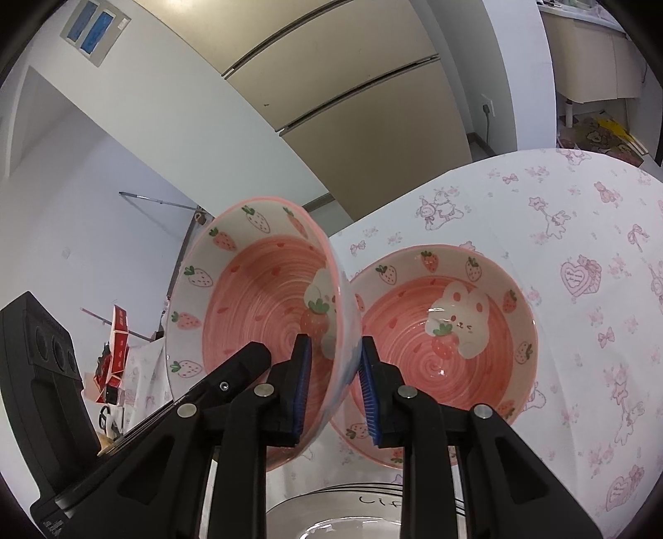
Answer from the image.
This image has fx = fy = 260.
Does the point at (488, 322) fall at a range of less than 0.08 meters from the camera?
No.
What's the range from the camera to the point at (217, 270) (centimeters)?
14.3 centimeters.
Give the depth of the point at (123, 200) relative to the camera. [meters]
1.931 meters.
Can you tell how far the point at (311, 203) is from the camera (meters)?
1.547 meters.
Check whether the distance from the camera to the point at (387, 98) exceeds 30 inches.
No.
